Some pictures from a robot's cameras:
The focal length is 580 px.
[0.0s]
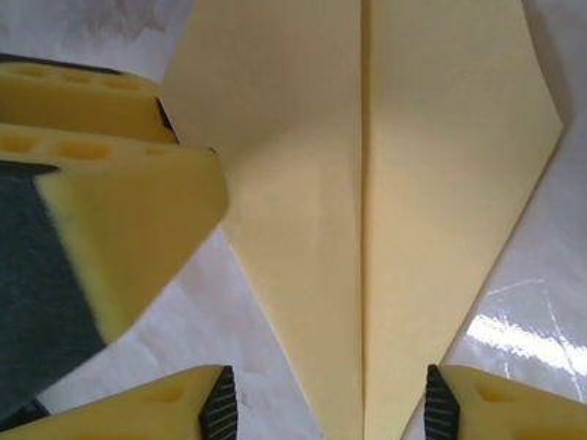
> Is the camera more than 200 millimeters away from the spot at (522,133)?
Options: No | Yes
No
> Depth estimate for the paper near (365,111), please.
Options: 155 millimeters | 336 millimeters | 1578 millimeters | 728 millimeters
155 millimeters
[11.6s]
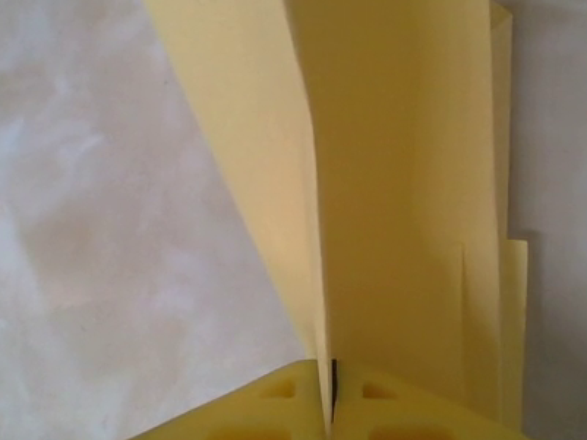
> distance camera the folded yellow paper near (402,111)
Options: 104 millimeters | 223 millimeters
104 millimeters
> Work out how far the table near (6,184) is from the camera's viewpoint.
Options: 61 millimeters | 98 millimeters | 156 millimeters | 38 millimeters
156 millimeters
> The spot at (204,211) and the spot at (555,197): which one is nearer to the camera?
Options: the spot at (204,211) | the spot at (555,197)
the spot at (555,197)
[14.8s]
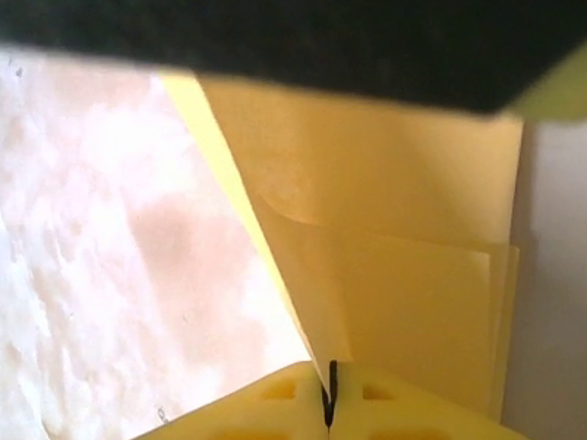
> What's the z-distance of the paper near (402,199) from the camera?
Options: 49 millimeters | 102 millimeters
102 millimeters
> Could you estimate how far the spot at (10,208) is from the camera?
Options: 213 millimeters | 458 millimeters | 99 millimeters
213 millimeters
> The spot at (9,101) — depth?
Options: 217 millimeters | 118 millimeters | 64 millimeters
217 millimeters
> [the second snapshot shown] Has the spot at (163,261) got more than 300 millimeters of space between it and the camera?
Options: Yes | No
No
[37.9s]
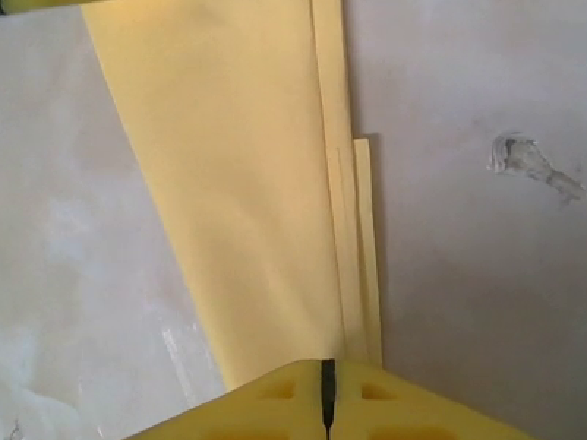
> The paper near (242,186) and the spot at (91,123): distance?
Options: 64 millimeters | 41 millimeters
41 millimeters
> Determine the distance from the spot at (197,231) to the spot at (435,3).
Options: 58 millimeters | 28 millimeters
58 millimeters
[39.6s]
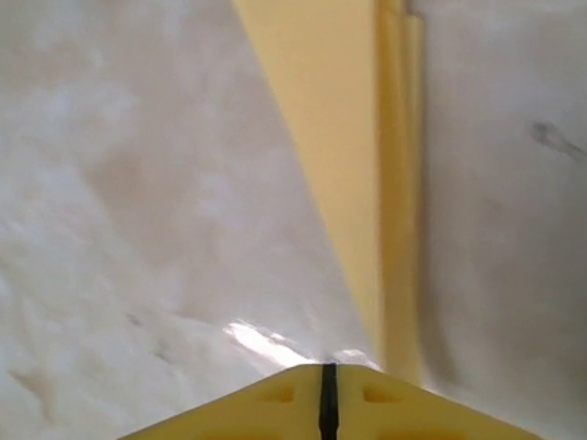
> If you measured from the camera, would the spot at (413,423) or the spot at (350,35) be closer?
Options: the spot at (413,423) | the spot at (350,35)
the spot at (413,423)
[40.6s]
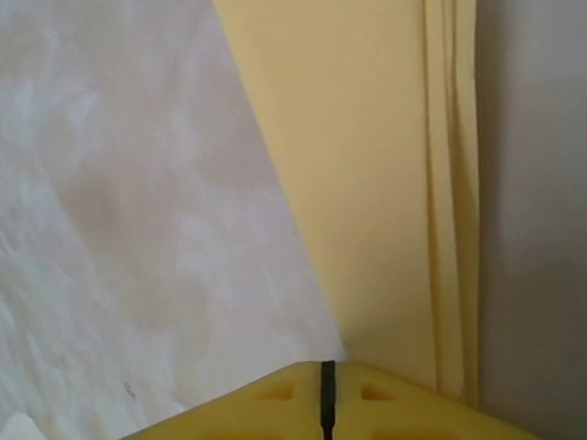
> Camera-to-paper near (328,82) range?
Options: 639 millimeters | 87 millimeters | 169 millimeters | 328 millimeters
87 millimeters
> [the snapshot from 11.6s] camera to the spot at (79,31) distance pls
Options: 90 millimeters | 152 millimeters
152 millimeters
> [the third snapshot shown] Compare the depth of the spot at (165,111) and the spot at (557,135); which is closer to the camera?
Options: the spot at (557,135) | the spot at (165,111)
the spot at (557,135)
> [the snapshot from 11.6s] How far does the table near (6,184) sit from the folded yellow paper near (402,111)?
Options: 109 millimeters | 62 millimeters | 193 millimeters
109 millimeters
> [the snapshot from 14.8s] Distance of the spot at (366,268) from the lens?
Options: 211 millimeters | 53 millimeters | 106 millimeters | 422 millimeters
106 millimeters
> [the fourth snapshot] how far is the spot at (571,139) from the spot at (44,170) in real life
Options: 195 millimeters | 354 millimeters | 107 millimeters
107 millimeters
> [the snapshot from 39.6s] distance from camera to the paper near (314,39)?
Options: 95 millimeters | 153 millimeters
153 millimeters
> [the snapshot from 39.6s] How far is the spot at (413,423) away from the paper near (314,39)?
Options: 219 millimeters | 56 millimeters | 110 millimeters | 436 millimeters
110 millimeters
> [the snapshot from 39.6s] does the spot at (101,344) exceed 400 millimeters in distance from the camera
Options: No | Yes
No
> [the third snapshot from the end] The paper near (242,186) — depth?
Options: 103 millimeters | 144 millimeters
103 millimeters
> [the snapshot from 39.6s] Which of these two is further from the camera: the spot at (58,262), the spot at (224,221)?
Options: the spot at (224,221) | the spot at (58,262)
the spot at (58,262)
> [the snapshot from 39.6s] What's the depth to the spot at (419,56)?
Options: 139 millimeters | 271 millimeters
139 millimeters
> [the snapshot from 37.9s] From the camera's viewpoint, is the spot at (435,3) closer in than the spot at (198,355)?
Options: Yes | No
Yes
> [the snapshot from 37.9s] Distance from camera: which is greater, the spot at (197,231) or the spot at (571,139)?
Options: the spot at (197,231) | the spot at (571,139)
the spot at (197,231)
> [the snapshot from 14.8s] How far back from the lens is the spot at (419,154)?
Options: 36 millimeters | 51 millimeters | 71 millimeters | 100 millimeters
100 millimeters
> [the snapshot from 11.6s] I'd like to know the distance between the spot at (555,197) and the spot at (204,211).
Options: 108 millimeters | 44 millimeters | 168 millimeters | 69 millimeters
69 millimeters
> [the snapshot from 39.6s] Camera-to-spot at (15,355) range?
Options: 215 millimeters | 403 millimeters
215 millimeters
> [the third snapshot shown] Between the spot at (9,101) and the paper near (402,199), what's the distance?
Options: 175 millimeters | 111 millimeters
175 millimeters
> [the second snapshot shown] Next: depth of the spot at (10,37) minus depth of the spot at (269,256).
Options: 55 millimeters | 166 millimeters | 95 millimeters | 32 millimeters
55 millimeters
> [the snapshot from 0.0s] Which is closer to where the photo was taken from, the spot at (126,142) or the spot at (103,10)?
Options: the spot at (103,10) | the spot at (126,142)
the spot at (126,142)
